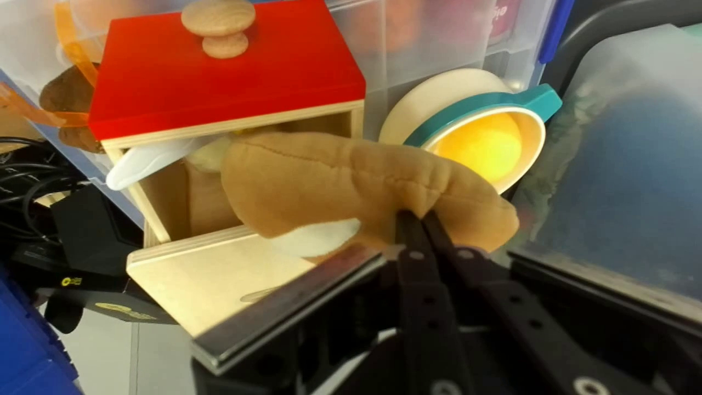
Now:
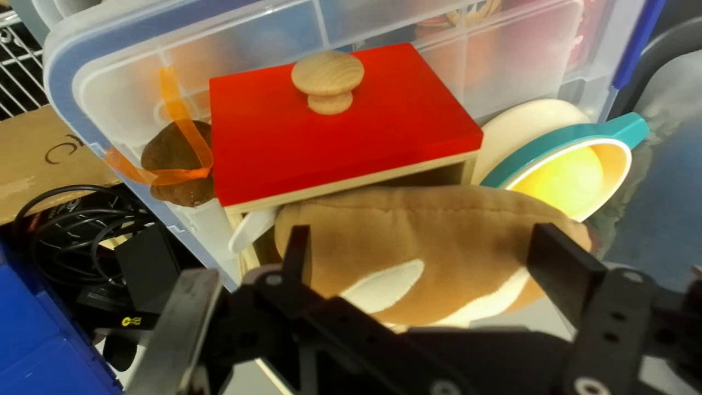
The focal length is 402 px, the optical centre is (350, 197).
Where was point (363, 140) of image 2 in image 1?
[249, 82]
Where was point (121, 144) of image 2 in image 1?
[25, 85]
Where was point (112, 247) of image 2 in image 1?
[48, 204]
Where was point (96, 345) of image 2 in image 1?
[38, 307]
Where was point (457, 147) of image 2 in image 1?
[343, 95]
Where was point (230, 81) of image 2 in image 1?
[132, 23]
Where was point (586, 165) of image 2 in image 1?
[504, 133]
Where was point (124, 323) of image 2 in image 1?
[63, 283]
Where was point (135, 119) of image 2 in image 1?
[37, 59]
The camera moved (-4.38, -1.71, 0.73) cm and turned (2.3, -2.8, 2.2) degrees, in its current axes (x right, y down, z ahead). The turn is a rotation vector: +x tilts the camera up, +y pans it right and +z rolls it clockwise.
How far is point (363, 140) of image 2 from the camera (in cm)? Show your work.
Same point in image 1: (249, 82)
Lens distortion: small
Without the rotation = (249, 82) rotated by (-2.3, 2.8, -2.2) degrees = (267, 104)
Disparity in x = 267 - 363 = -96 px
Pixels from centre = 267 - 350 = -83 px
Depth = (focal length * move right - pixels from centre * move ahead) / disparity = (402 * (-4.38) - (-83) * 0.73) / (-96) = (-1760.76 - (-60.59)) / (-96) = -1700.17 / (-96) = 17.7 cm
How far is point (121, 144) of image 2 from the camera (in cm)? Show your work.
Same point in image 1: (25, 85)
Lens distortion: small
Without the rotation = (25, 85) rotated by (-2.3, 2.8, -2.2) degrees = (56, 118)
Disparity in x = 56 - 121 = -65 px
Pixels from centre = 56 - 350 = -294 px
Depth = (focal length * move right - pixels from centre * move ahead) / disparity = (402 * (-4.38) - (-294) * 0.73) / (-65) = (-1760.76 - (-214.62)) / (-65) = -1546.14 / (-65) = 23.8 cm
